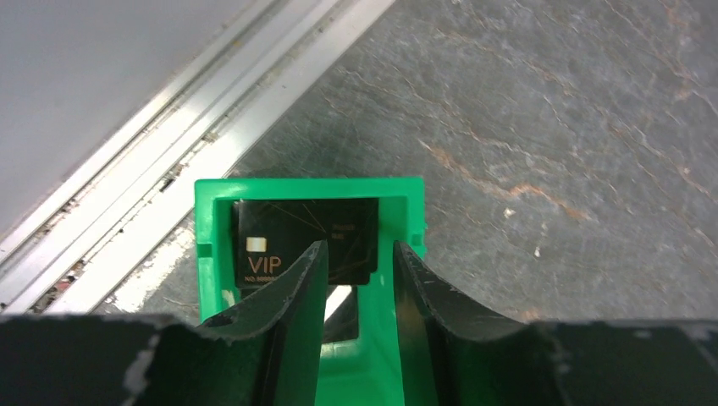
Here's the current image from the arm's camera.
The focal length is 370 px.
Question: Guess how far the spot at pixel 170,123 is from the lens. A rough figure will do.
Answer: 10 inches

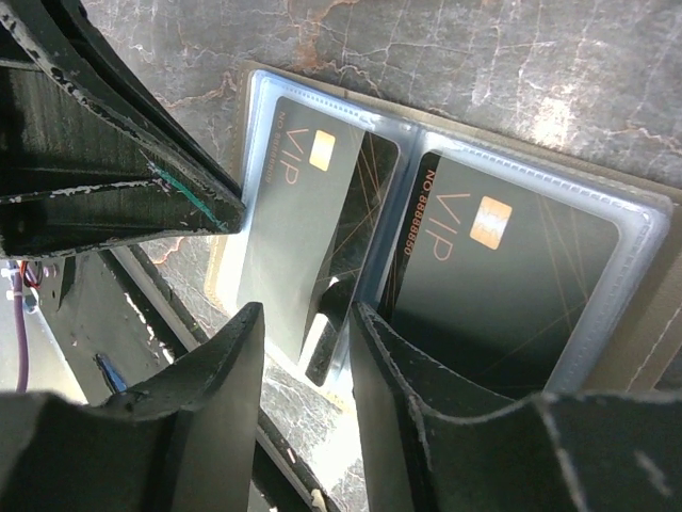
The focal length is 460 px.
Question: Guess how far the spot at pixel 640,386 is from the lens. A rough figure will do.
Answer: 4 inches

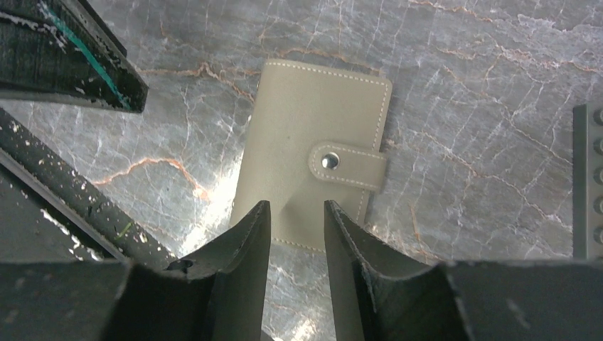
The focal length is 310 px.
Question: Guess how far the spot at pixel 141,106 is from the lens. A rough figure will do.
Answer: 5 inches

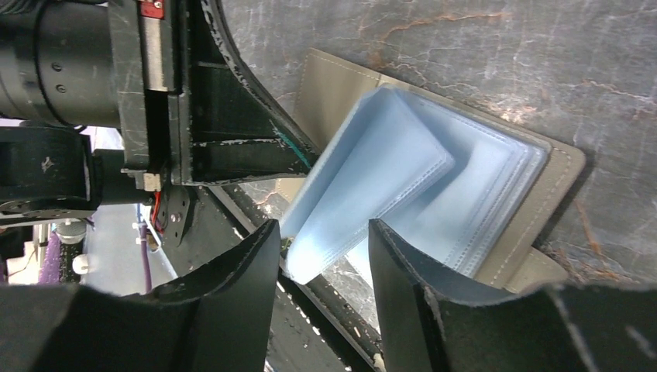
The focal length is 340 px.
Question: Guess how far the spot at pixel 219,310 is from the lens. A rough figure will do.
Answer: 3 inches

